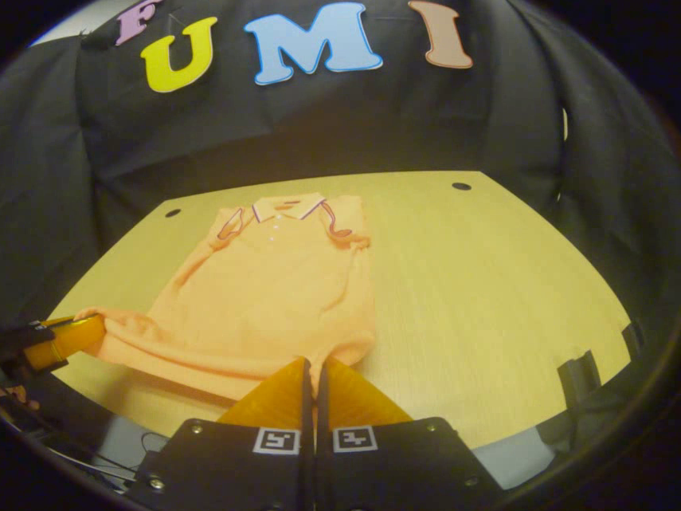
Q1. Which is more close to camera, the orange polo shirt at pixel 272,295 or the point at 256,440?
(A) the point at 256,440
(B) the orange polo shirt at pixel 272,295
A1. (A) the point at 256,440

Q2. Need depth of the wooden table at pixel 487,279 from the camera.
(A) 4.3 inches
(B) 13.2 inches
(C) 7.5 inches
(D) 2.5 inches
A2. (B) 13.2 inches

Q3. What depth does the camera see the point at 240,215 at?
(A) 20.5 inches
(B) 43.0 inches
(C) 9.7 inches
(D) 4.6 inches
A3. (A) 20.5 inches

Q4. When you look at this picture and think about how far things are from the camera, which would you say is nearer, the point at 252,250 or the point at 146,114?
(A) the point at 146,114
(B) the point at 252,250
A4. (B) the point at 252,250

Q5. Checking: how far is the point at 483,143 from my camera right now?
(A) 24.6 inches
(B) 15.9 inches
A5. (A) 24.6 inches

Q6. At what distance from the camera does the point at 484,236 appear?
(A) 2.3 inches
(B) 4.4 inches
(C) 16.5 inches
(D) 8.6 inches
A6. (C) 16.5 inches

